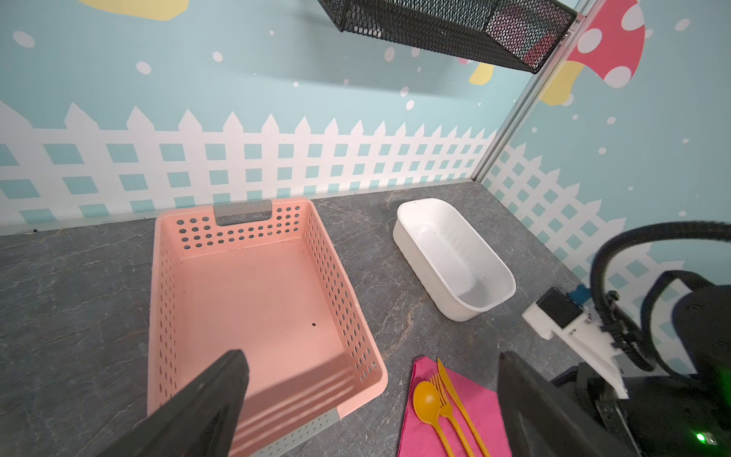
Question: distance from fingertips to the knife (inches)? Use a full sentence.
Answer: Right now, the knife is 13.8 inches from the gripper tips.

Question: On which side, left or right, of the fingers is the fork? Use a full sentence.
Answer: Horizontally, the fork is offset from the gripper to the right.

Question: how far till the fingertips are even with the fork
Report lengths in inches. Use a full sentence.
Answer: Counting only the direction the gripper points, the fork is ahead of the jaw tips by 5.4 inches.

